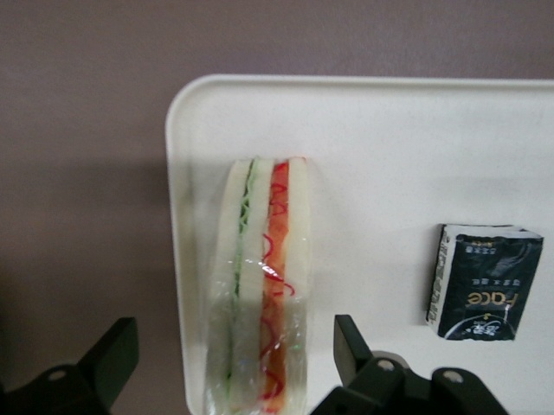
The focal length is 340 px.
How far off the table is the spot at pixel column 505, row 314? About 24 mm.
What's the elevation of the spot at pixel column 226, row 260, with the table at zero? About 76 mm.
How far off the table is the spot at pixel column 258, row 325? About 94 mm.
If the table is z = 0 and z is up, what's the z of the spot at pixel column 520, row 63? About 0 mm.
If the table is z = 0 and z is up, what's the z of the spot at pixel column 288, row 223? About 58 mm.
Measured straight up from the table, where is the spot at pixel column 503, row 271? About 23 mm.
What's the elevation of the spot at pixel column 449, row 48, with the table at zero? About 0 mm.
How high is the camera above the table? About 222 mm.
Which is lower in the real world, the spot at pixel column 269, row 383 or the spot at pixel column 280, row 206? The spot at pixel column 280, row 206.
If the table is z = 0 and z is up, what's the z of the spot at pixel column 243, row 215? About 56 mm.
